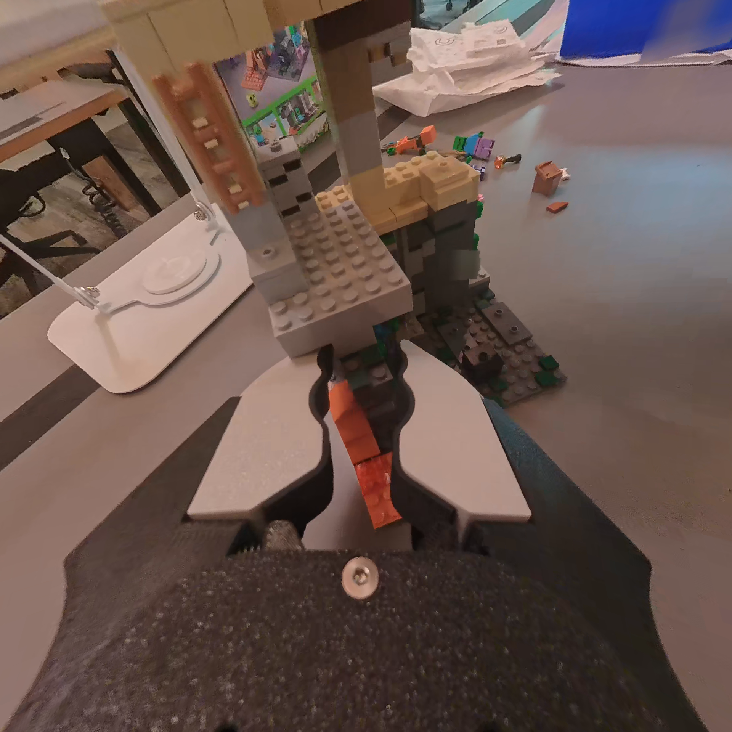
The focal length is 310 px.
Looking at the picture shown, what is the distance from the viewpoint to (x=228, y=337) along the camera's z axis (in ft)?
0.806

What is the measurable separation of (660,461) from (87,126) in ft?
5.789

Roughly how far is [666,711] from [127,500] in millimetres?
93

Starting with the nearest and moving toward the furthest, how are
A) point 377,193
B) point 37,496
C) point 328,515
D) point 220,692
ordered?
point 220,692 < point 377,193 < point 328,515 < point 37,496

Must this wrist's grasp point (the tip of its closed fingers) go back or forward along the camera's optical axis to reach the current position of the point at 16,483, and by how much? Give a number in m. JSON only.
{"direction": "forward", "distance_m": 0.063}

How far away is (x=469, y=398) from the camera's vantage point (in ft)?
0.307

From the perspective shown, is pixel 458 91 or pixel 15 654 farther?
pixel 458 91

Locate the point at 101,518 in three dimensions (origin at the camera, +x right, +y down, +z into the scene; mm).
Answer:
(-157, 91, 183)

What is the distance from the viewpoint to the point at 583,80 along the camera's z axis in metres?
0.374

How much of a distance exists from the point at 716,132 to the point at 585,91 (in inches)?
6.05

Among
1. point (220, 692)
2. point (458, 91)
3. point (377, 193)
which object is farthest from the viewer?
point (458, 91)

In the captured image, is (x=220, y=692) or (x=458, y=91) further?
(x=458, y=91)

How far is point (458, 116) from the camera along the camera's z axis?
1.259 feet

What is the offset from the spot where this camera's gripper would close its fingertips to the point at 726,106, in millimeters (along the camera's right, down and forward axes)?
(341, -235, 146)

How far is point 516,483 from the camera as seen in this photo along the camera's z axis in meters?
0.069

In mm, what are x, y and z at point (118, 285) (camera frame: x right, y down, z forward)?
(-249, -81, 308)

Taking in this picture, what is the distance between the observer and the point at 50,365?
0.877 ft

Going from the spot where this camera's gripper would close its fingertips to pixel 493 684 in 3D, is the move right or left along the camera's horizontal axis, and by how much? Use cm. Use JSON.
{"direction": "right", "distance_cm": 1.8}

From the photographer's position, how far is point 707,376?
16.2 centimetres

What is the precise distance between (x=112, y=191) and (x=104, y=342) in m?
2.509

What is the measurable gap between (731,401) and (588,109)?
0.352 metres

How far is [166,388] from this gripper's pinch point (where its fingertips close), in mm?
172

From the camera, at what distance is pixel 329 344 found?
0.113 meters

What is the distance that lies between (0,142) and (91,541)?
1.571 metres

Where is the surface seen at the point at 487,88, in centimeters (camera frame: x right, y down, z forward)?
(15.3, -34.8, 38.6)

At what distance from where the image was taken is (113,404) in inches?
9.04
